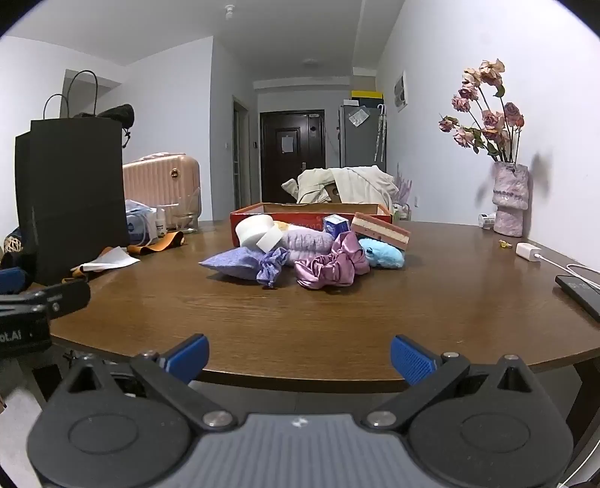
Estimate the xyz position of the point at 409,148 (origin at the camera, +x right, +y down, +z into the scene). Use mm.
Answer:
(930, -1058, 2106)

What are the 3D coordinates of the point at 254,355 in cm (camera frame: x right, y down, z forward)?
(-4.0, 7.2, 22.9)

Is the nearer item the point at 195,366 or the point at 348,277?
the point at 195,366

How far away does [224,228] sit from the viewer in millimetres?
804

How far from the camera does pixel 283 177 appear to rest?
4.875 metres

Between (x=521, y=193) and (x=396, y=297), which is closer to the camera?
(x=396, y=297)

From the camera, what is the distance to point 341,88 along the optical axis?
13.484ft

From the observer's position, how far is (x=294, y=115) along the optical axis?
4.474m

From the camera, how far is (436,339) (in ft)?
0.782

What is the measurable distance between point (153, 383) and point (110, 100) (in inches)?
165.08

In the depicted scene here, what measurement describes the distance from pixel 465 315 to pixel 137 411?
1.054 feet

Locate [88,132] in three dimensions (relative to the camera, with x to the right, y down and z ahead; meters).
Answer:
(-0.449, -0.292, 0.403)

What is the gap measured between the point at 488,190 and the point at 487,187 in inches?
0.47

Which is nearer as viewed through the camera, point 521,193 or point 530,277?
point 530,277

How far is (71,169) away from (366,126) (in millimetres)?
3212

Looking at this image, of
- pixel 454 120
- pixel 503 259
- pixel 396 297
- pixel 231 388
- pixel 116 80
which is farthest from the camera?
pixel 116 80

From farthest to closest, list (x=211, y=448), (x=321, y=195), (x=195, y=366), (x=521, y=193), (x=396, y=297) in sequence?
(x=321, y=195)
(x=521, y=193)
(x=396, y=297)
(x=195, y=366)
(x=211, y=448)

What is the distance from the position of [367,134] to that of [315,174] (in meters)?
2.049

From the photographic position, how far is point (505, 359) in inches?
2.86

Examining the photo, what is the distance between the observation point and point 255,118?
439.1cm

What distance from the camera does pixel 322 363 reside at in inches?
8.55

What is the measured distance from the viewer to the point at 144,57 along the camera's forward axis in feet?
7.655

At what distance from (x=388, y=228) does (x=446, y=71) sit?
1.433 metres
